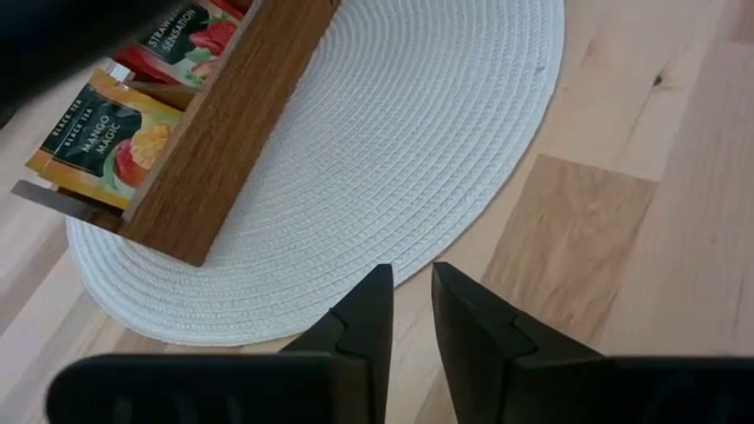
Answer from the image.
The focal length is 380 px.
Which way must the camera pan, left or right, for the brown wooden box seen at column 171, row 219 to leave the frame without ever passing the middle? Right.
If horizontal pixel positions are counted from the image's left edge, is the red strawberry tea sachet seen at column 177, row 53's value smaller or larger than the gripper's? Smaller.
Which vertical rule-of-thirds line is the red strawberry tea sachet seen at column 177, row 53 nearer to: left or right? Left.
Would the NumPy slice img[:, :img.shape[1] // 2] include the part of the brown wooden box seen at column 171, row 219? Yes.
